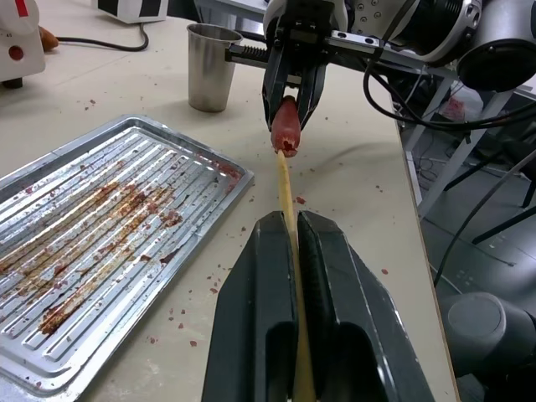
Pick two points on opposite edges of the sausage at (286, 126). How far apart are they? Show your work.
Actual span ~ 1.6 cm
Edges: (271, 126), (300, 126)
Span in the image = 300 - 271 = 29 px
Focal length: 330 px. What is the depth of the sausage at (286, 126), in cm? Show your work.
Distance = focal length * actual span / span in the image = 330 * 1.6 / 29 = 18.2 cm
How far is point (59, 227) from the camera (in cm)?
21.3
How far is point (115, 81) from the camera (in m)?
0.405
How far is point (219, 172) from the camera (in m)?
0.293
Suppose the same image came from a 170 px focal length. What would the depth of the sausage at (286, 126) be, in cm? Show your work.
Distance = focal length * actual span / span in the image = 170 * 1.6 / 29 = 9.4 cm
